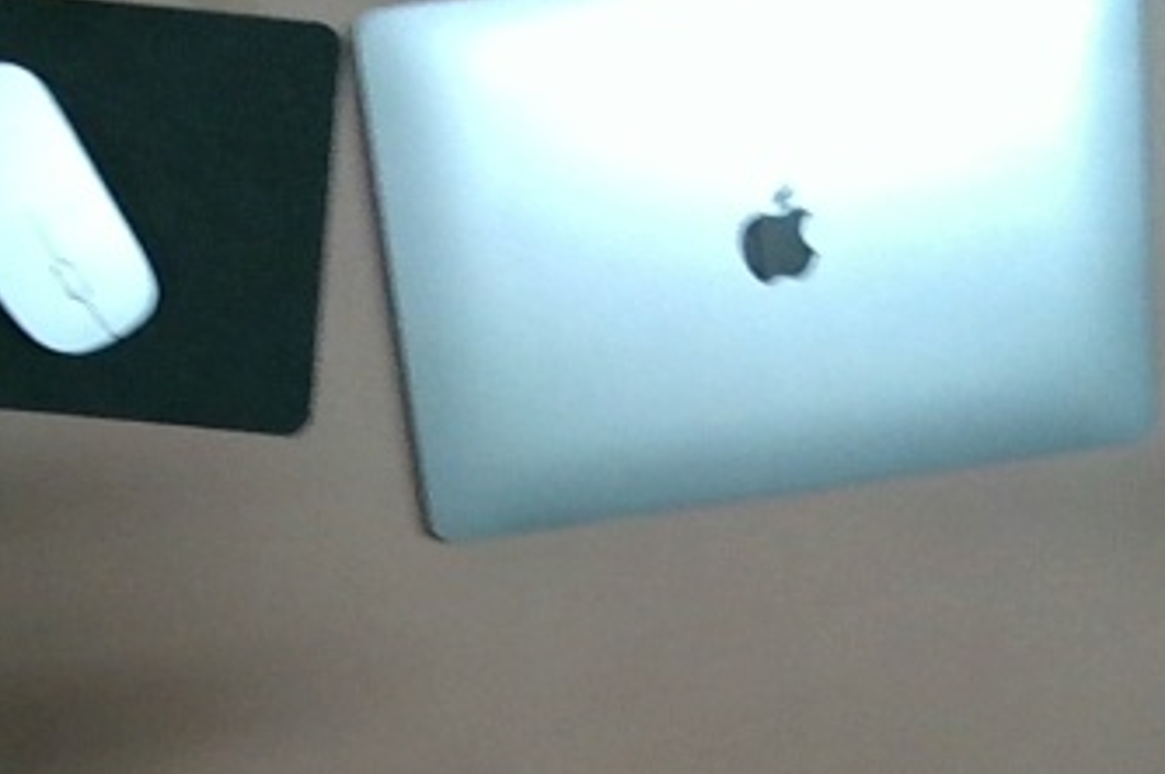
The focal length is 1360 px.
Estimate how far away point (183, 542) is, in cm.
56.0
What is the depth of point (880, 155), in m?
0.528
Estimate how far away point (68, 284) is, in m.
0.518
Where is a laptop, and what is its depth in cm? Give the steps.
Location: (772, 221)
Edges: (387, 279), (1143, 170)
Size in pixels = sqrt((1143 - 387)^2 + (279 - 170)^2) = 764 px
Physical size: about 30.3 cm
Distance from the camera = focal length * physical size / size in pixels = 1360 * 30.3 / 764 = 53.9 cm
